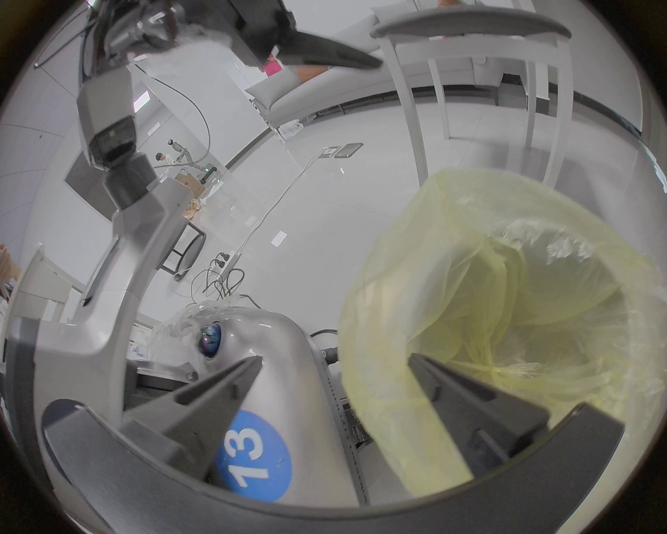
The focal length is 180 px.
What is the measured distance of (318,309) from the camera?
0.468 m

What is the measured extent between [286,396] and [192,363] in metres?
0.138

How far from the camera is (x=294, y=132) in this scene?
1815mm

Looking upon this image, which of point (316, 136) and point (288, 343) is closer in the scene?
point (288, 343)

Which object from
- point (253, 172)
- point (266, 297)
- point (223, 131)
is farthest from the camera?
point (223, 131)

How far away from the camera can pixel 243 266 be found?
0.759 m

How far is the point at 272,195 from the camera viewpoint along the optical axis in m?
1.005

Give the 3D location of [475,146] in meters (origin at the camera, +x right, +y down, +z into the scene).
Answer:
(0.531, -0.451, 0.479)

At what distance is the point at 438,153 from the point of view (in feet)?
1.788

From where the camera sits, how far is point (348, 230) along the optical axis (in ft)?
1.840

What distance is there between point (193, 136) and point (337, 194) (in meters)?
3.722

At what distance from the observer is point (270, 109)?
1.653 metres

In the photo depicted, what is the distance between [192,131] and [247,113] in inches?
42.78

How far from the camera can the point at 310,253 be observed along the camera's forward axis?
0.590m

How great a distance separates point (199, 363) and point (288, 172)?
46.56 inches

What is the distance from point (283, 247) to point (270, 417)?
605mm

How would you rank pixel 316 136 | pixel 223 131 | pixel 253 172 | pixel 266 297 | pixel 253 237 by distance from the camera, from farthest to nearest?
1. pixel 223 131
2. pixel 253 172
3. pixel 316 136
4. pixel 253 237
5. pixel 266 297

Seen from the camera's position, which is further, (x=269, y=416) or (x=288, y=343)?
(x=288, y=343)

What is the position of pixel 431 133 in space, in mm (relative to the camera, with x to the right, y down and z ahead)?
(443, -598, 628)

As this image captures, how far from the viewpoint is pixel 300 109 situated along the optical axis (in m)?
1.455

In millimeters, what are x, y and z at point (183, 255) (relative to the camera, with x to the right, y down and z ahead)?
(-1372, -109, 1370)

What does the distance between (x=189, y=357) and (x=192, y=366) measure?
0.012 m
